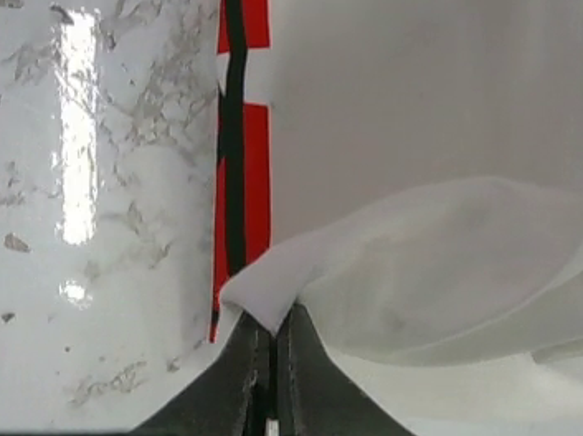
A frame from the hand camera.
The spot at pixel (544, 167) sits 10.2 inches from the camera.
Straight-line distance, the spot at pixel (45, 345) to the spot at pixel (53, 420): 1.5 inches.
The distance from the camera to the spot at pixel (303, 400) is 3.5 inches.
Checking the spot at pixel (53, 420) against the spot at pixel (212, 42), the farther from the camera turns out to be the spot at pixel (53, 420).
